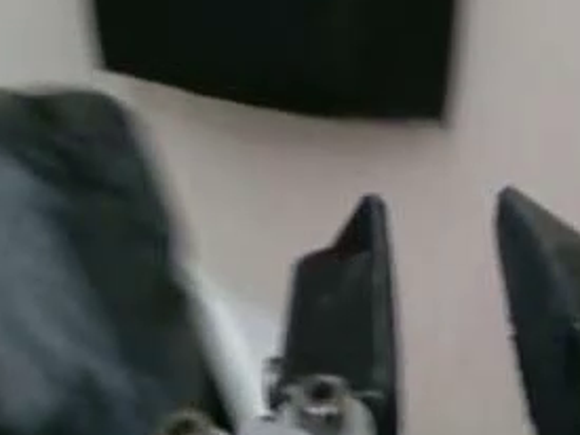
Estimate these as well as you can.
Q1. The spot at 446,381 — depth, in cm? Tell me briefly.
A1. Looking through the camera, the spot at 446,381 is about 66.1 cm away.

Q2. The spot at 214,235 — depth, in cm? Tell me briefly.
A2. Looking through the camera, the spot at 214,235 is about 68.8 cm away.

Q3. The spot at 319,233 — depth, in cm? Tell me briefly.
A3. Looking through the camera, the spot at 319,233 is about 64.4 cm away.

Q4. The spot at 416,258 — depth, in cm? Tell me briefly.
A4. Looking through the camera, the spot at 416,258 is about 62.0 cm away.

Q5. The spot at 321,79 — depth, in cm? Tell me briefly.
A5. Looking through the camera, the spot at 321,79 is about 54.6 cm away.

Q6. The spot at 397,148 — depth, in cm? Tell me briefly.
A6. Looking through the camera, the spot at 397,148 is about 58.5 cm away.

